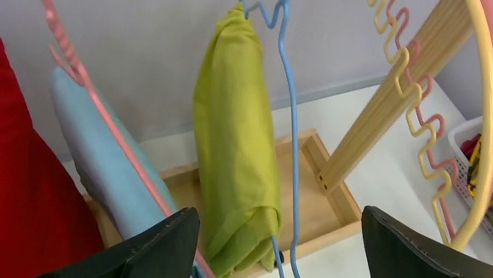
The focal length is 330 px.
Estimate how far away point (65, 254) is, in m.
0.342
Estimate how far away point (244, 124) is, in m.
0.332
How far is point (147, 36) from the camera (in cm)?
52.2
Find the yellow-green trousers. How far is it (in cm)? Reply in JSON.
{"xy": [237, 147], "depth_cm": 32.7}
